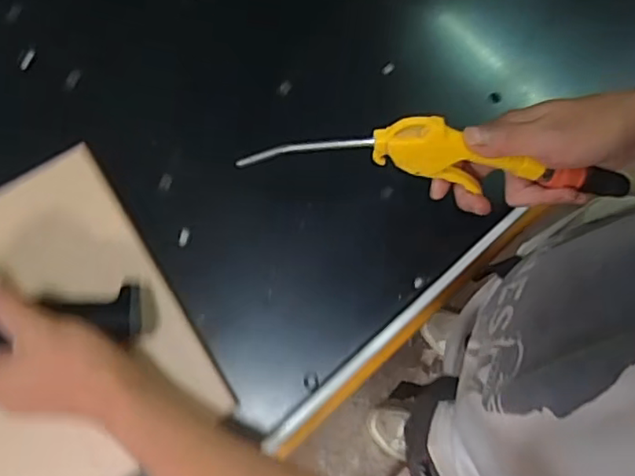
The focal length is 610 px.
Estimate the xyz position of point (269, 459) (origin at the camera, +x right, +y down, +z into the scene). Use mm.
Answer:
(-31, 147, 407)

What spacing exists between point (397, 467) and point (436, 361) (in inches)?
10.32

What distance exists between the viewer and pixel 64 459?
487 mm

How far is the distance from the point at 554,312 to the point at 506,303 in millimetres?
80

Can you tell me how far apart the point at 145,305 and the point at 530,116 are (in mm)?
337

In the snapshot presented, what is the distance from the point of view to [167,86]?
31.00 inches

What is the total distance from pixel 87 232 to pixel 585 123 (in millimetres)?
403

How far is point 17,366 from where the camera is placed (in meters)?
0.431

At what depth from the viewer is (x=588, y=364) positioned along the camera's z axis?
0.331 m

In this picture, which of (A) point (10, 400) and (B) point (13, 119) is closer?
(A) point (10, 400)

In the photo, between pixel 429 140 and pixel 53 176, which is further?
pixel 53 176

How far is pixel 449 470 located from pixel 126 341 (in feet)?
1.048

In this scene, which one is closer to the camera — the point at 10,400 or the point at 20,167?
the point at 10,400

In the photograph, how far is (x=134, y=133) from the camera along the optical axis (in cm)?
72.2

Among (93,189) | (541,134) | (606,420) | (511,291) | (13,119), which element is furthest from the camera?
(13,119)

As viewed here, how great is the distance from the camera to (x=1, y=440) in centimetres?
49.9

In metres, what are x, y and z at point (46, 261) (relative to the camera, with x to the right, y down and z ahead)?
(-0.223, 0.020, 0.520)

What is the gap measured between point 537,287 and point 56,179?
0.409 metres

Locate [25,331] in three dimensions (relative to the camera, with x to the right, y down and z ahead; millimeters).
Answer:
(-202, 65, 437)

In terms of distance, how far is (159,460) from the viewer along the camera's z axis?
401 mm

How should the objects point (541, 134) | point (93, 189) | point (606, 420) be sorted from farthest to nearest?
point (93, 189) → point (541, 134) → point (606, 420)

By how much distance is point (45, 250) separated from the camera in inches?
20.54

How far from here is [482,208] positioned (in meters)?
0.468
